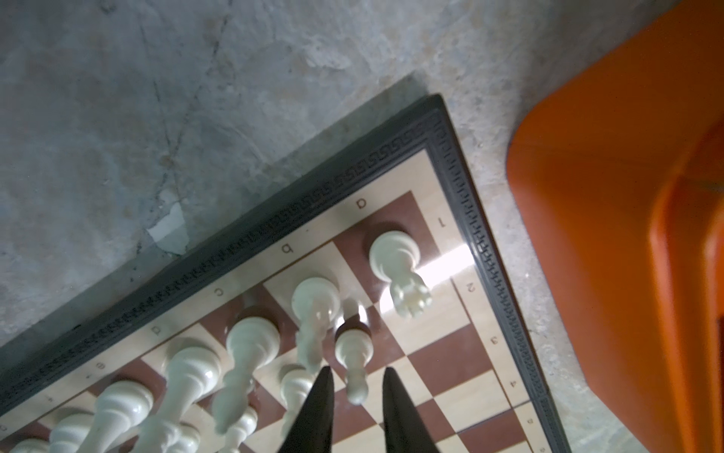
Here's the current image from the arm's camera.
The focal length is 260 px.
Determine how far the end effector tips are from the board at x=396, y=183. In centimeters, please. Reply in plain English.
Straight-line range from the fingertips to the board at x=396, y=183: 6.8 centimeters.
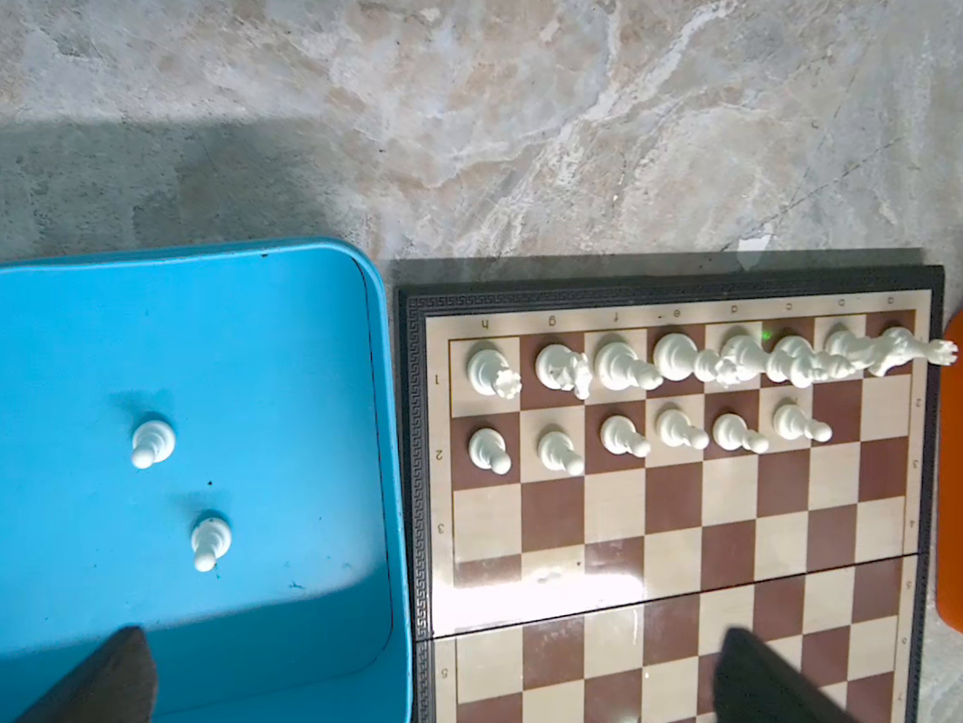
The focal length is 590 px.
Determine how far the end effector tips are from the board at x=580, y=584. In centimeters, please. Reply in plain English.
Straight-line range from the fingertips to the board at x=580, y=584: 20.3 centimeters.
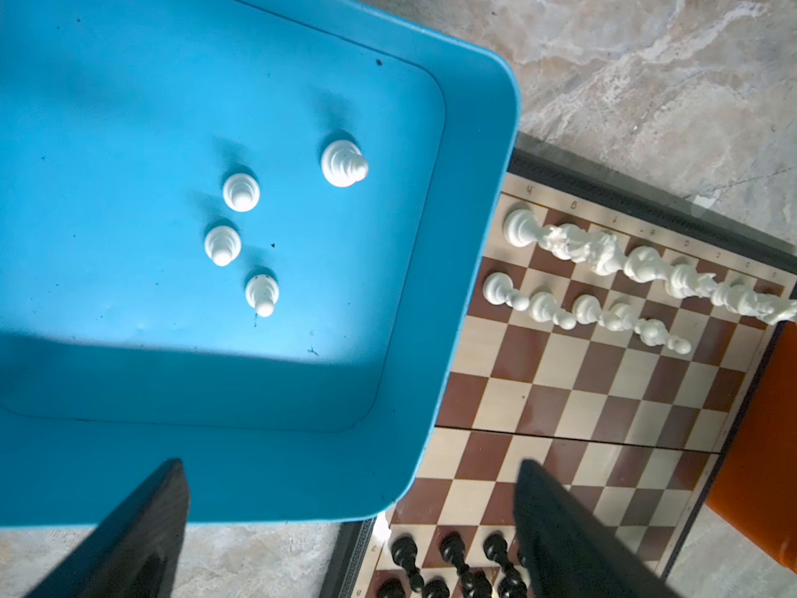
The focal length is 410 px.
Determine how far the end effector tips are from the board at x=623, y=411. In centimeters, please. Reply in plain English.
Straight-line range from the fingertips to the board at x=623, y=411: 25.5 centimeters.
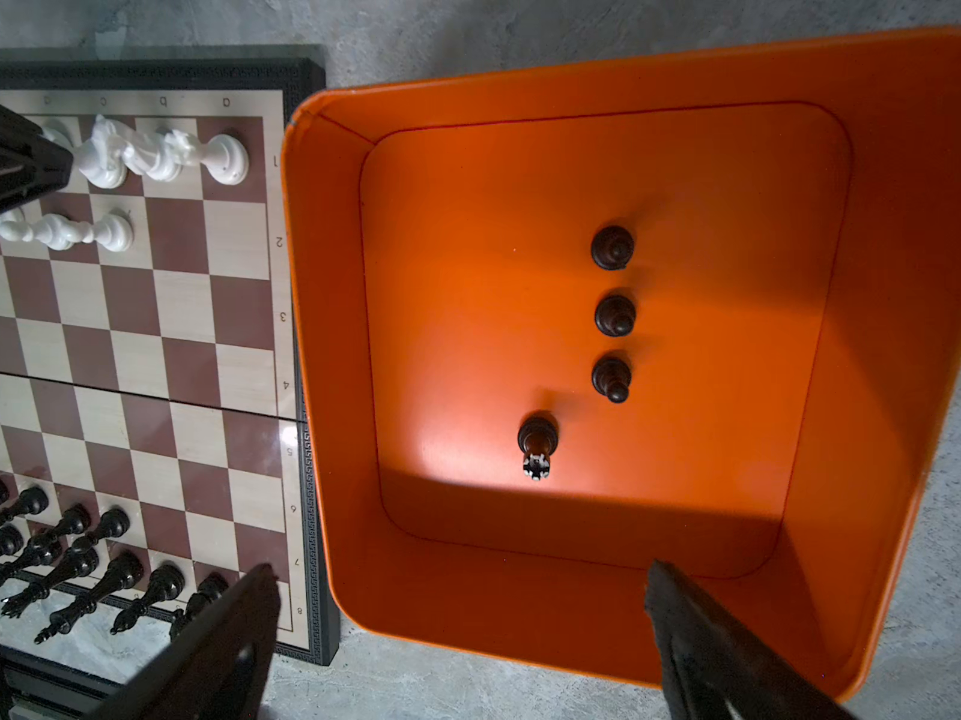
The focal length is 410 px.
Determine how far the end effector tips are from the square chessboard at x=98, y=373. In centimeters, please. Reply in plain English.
Straight-line range from the fingertips to the square chessboard at x=98, y=373: 22.9 centimeters.
